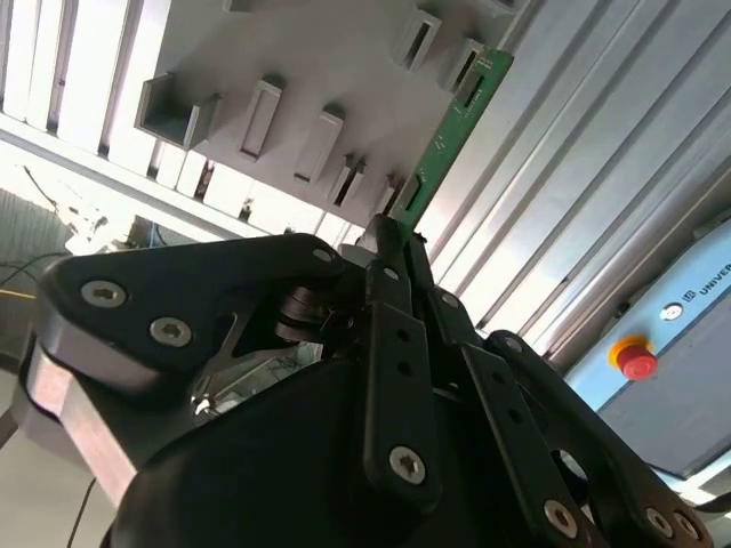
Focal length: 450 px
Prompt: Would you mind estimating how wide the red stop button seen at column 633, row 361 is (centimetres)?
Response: 3cm

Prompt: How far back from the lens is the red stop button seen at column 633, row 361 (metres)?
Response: 0.37m

